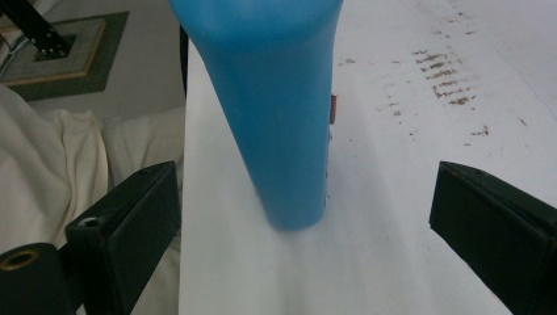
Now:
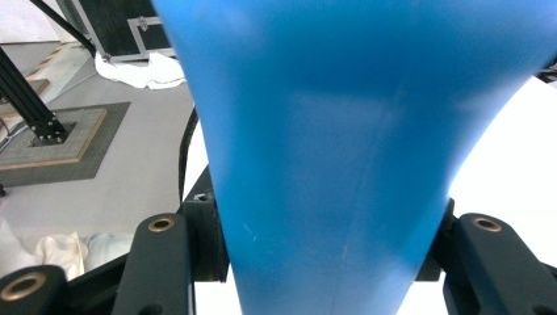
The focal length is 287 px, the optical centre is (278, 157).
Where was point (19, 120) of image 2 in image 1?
[17, 34]
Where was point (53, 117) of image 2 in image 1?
[50, 28]
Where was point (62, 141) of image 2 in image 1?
[65, 54]
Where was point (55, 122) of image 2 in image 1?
[54, 34]
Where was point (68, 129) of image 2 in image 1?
[69, 42]
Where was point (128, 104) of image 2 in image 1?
[126, 13]
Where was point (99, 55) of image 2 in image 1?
out of view
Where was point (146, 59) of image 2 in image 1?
out of view
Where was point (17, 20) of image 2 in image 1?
out of view
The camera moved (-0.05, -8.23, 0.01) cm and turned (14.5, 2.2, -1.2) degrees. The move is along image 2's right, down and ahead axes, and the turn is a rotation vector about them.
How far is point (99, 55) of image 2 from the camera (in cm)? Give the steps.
Same point in image 1: out of view, so can't triangulate
Estimated depth ≈ 180.3 cm
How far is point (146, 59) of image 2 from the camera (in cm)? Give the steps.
Same point in image 1: out of view, so can't triangulate
Estimated depth ≈ 180.1 cm
